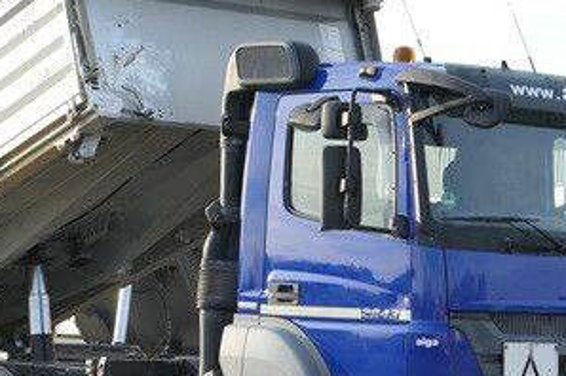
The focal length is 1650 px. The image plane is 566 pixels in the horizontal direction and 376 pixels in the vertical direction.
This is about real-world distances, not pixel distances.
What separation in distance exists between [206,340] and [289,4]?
2566 mm

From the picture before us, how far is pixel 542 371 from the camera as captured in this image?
26.6 ft

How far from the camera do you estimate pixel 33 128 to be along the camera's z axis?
31.8 ft

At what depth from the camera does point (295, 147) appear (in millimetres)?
8605

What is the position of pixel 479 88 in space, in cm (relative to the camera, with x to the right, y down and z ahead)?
(95, -48, 807)

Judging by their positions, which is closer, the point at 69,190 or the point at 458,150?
the point at 458,150

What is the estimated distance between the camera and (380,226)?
8059mm

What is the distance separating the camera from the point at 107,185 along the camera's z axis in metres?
10.4

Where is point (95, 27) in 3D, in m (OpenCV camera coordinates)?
(-1.07, -0.92, 9.51)

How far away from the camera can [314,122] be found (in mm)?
8398

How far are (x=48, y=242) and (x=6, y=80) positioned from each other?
1.54 metres

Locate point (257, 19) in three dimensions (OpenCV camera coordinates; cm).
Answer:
(-16, -104, 1028)

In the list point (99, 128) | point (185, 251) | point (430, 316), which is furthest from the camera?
point (185, 251)

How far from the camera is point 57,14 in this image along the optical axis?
9557mm

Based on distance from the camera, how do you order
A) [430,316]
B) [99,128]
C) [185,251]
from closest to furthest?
[430,316], [99,128], [185,251]

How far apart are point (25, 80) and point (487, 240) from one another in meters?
3.21

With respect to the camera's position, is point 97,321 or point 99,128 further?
point 97,321

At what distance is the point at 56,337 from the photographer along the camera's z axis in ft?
39.1

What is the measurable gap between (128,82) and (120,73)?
0.23 feet

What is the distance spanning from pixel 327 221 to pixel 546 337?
48.0 inches

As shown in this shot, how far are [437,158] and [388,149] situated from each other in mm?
250

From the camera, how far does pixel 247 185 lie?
28.9ft
